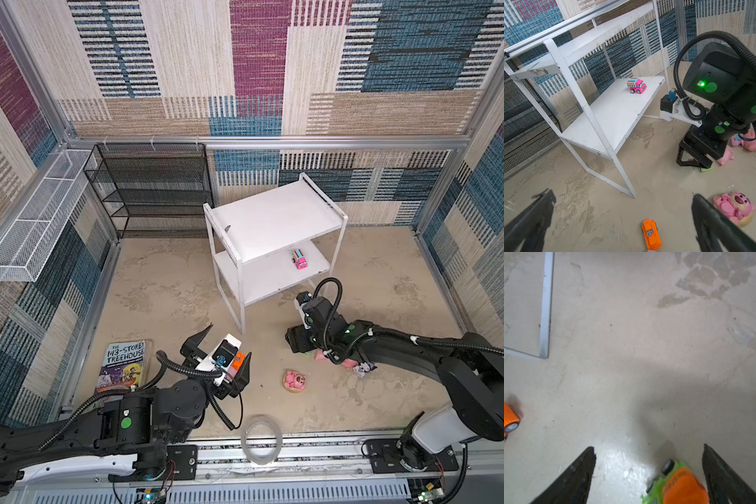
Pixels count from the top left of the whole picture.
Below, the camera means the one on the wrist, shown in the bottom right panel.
**Question:** With respect to the gripper, is the green-orange car at pixel (676, 485) located on the left or on the right?
**Answer:** right

